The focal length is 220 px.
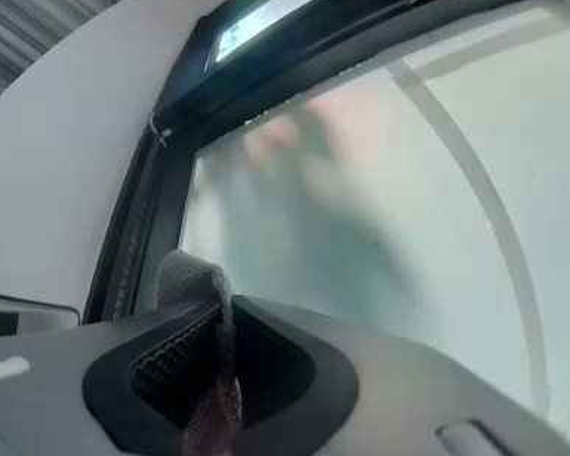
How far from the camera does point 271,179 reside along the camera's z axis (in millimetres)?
298

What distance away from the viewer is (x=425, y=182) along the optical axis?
0.663 ft

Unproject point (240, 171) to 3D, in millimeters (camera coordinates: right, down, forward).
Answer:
(-68, -89, 336)

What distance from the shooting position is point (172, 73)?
0.521 meters

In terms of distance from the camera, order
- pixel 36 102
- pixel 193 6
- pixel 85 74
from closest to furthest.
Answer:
pixel 36 102
pixel 85 74
pixel 193 6

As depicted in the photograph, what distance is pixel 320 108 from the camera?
0.302 meters

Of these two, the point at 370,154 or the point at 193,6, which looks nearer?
the point at 370,154

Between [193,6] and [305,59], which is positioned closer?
[305,59]

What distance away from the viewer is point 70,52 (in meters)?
0.242

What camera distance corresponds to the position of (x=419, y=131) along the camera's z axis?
0.220 metres

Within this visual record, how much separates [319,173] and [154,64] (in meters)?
0.624

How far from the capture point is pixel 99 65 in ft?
1.027

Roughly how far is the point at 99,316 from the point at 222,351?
0.859 ft

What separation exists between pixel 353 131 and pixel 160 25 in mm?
843

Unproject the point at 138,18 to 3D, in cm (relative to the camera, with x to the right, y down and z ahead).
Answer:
(-45.3, -68.8, 43.1)

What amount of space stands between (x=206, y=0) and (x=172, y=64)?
51.9cm

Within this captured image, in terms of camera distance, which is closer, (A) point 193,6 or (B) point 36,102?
(B) point 36,102

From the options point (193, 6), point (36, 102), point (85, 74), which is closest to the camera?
point (36, 102)

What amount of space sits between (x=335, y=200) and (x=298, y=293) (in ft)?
0.338

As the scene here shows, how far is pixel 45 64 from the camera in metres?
0.196

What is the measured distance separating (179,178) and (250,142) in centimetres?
14.9

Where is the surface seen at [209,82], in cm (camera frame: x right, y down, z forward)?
(-11.4, -23.5, 29.7)

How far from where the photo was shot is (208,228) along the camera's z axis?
0.321 metres
